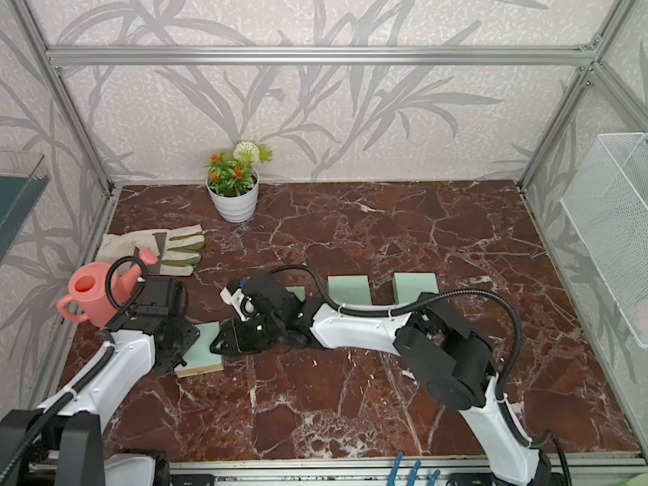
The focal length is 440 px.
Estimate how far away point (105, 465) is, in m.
0.46
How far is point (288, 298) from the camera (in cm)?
76.2
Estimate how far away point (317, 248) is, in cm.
109.8
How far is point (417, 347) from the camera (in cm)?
53.5
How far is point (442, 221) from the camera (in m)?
1.16
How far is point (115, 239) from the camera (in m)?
1.11
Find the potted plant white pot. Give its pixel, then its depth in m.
(233, 178), 1.024 m
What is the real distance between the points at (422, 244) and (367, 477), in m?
0.54
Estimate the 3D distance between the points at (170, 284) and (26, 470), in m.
0.33
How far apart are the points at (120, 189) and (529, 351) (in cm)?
109.8
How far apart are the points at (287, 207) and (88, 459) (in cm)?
83.3
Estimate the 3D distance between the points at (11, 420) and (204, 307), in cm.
56.4
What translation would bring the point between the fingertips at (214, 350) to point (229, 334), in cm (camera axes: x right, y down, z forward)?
4.1, -5.0, -7.2
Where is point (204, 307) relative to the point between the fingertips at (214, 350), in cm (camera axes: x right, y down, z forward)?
-4.5, -6.2, 11.6
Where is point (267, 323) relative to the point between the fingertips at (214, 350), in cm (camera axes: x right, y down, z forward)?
11.1, -7.4, -8.8
